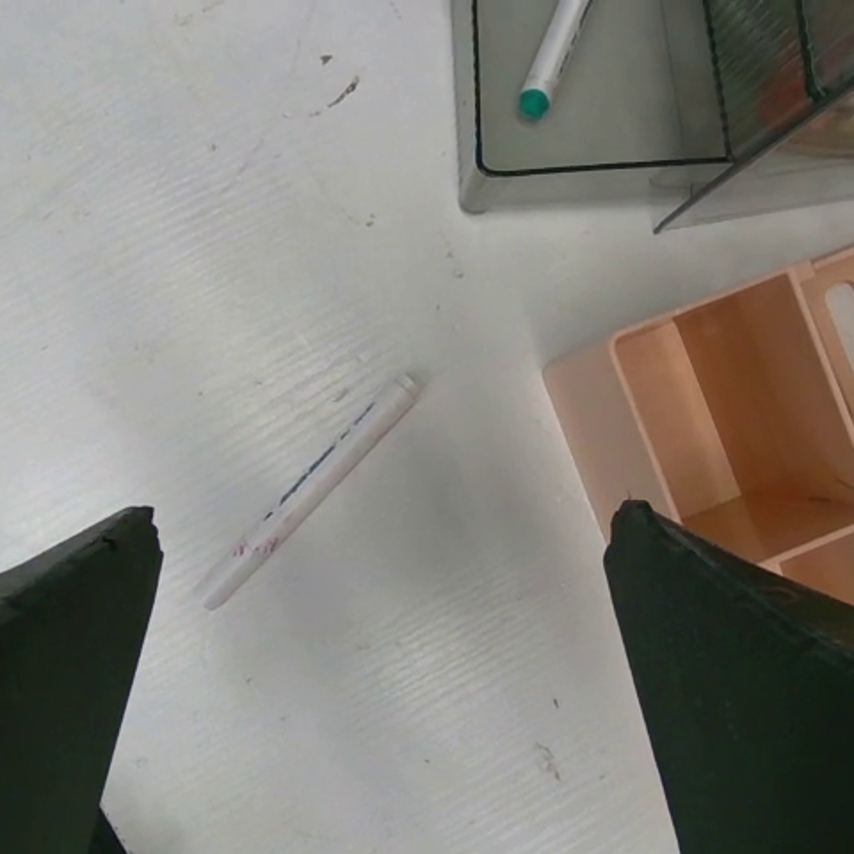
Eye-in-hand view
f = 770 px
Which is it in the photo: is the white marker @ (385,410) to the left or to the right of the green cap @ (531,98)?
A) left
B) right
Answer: A
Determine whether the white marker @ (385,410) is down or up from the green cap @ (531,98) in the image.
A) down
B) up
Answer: A
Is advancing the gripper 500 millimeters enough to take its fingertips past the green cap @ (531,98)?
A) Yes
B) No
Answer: A
